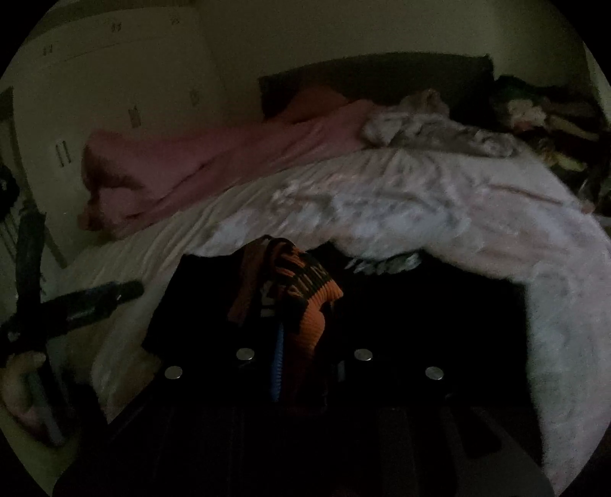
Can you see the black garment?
Yes
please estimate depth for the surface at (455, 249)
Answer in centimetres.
Approx. 29.6 cm
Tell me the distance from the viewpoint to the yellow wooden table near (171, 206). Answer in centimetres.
Can't see any yellow wooden table
